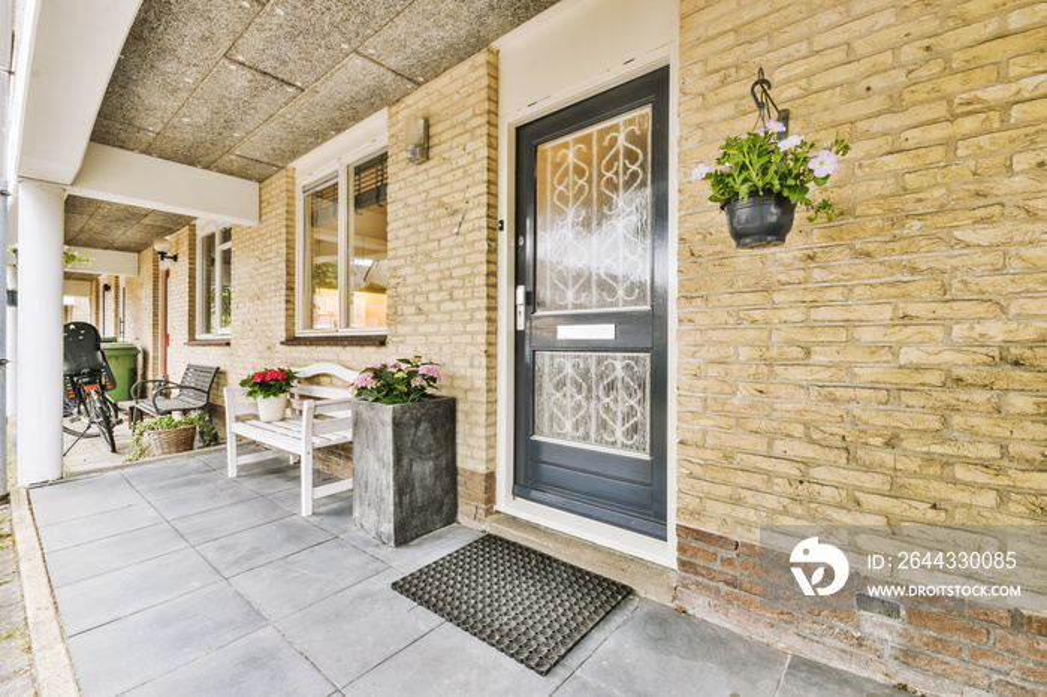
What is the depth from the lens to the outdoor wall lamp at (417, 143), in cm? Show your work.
Edge pixels: (417, 116), (417, 164)
Physical size across the line of sight ≈ 33.4 cm
Size in the image = 164 - 116 = 48 px
Focal length ≈ 450 px
Distance = focal length * physical size / size in the image = 450 * 33.4 / 48 = 313.1 cm
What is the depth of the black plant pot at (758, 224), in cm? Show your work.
Edge pixels: (721, 208), (795, 208)
Physical size across the line of sight ≈ 25.8 cm
Size in the image = 795 - 721 = 74 px
Distance = focal length * physical size / size in the image = 450 * 25.8 / 74 = 156.9 cm
